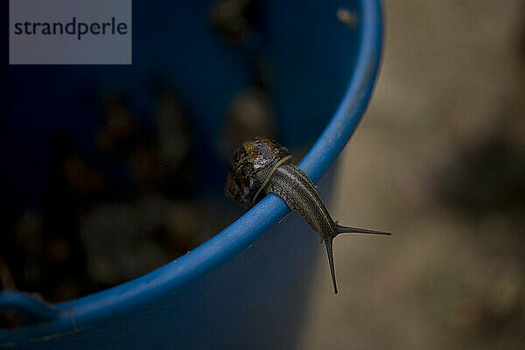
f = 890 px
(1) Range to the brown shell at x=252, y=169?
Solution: 13.6 inches
